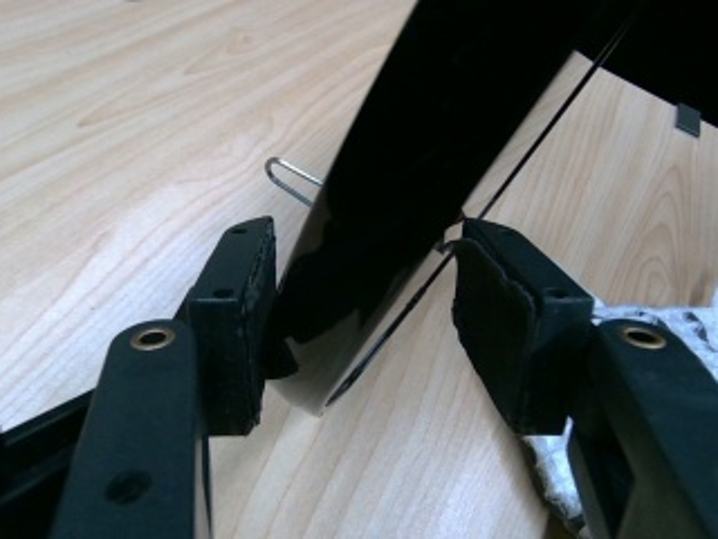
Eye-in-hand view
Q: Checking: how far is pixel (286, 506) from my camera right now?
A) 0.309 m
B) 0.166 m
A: B)
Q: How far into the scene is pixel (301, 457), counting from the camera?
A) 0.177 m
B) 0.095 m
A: A)
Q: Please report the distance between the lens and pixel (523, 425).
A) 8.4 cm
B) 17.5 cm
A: A)
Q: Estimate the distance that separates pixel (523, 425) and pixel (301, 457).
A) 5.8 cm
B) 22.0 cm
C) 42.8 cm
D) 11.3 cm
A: D)
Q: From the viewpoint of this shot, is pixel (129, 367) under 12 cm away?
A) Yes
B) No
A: A)
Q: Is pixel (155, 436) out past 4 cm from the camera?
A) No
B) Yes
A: B)
